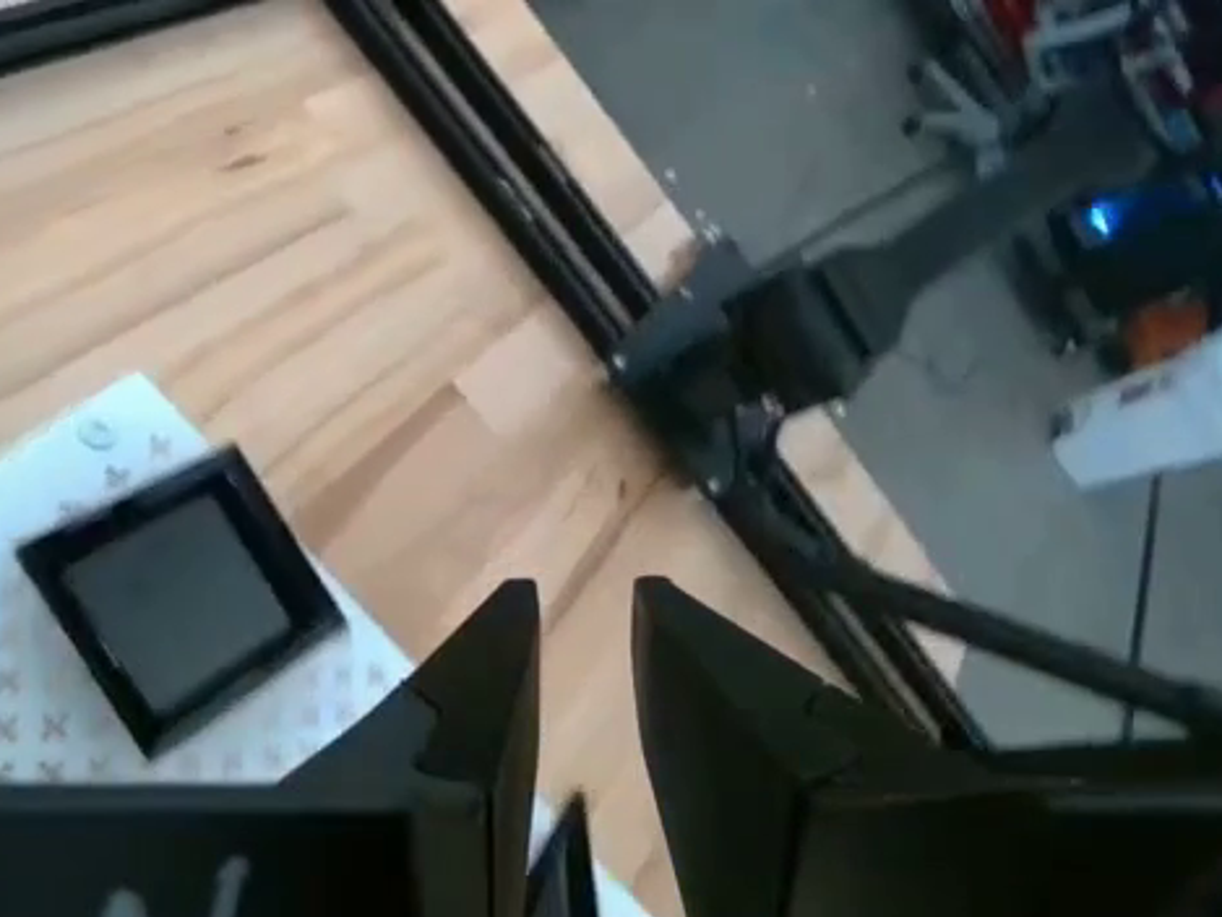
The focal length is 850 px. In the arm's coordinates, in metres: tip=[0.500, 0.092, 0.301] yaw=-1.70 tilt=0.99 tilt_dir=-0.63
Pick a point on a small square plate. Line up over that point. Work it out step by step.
Small square plate: pixel (175, 577)
Spot straight below the gripper: (198, 768)
Error right in the picture ≈ -0.019 m
Error up in the picture ≈ 0.046 m
Picture right, in the arm's axes = (cos(yaw), sin(yaw)) = (cos(-1.70), sin(-1.70)) = (-0.129, -0.992)
Picture up, in the arm's axes = (-sin(yaw), cos(yaw)) = (0.992, -0.129)
Move = error right × picture right + error up × picture up = -0.019 × (-0.129, -0.992) + 0.046 × (0.992, -0.129) = (0.048, 0.013) m
Target = tip + move = (0.500, 0.092) + (0.048, 0.013) = (0.548, 0.105) m
Length of the move = √(0.048² + 0.013²) = 0.050 m
Lined up to begin with (within 0.02 m)? 0.050 ≥ 0.02, so no
